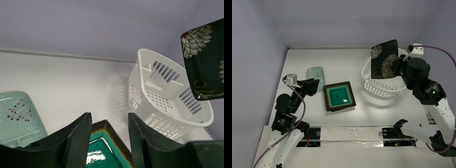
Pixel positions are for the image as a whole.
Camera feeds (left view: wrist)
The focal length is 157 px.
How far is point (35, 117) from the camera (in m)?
0.436
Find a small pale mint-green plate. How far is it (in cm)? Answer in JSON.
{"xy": [10, 118], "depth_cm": 41.0}
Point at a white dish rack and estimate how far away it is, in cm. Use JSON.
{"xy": [166, 99], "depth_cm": 80.2}
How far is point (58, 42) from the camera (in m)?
0.690
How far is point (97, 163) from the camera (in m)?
0.417
